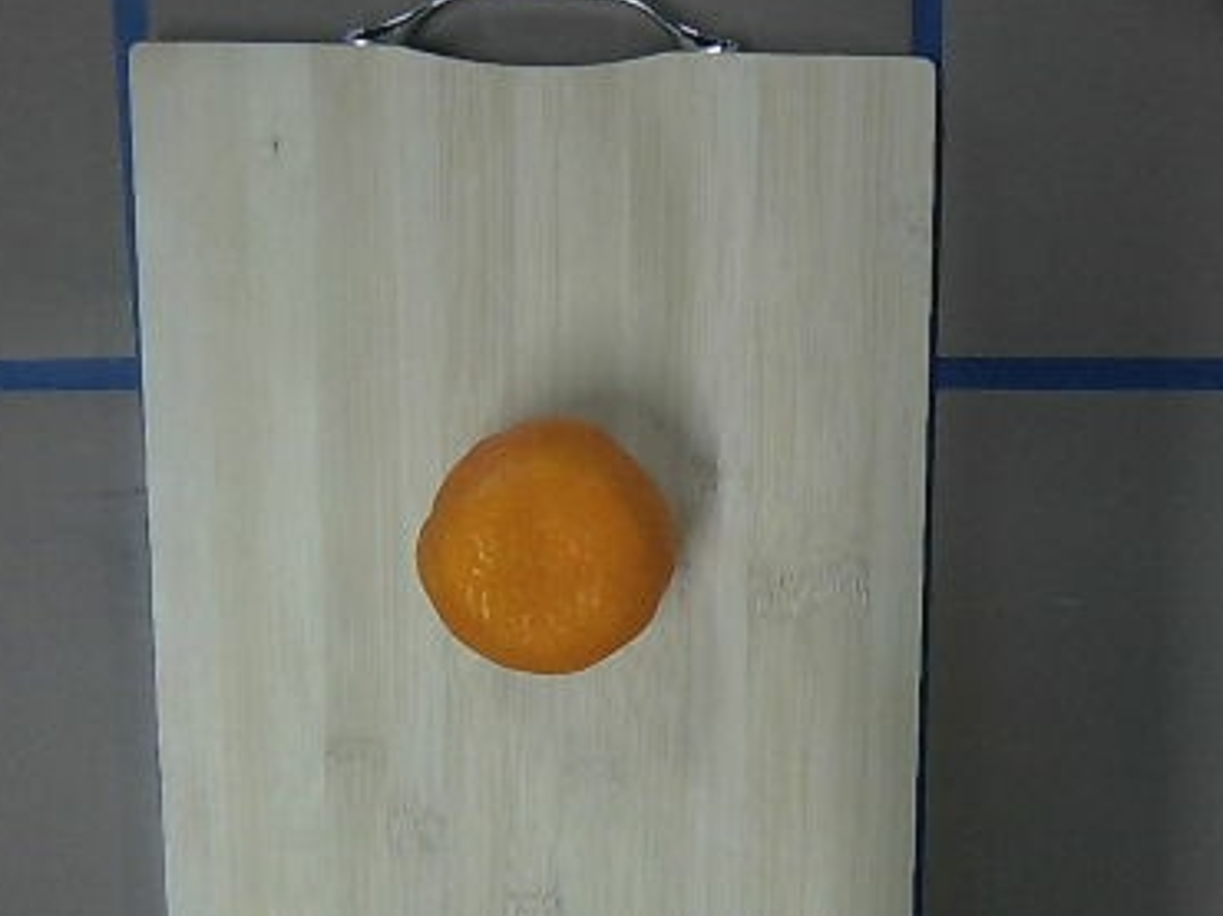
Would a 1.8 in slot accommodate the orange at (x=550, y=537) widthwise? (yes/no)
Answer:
no
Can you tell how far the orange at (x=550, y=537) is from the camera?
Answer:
Looks like 420 mm.
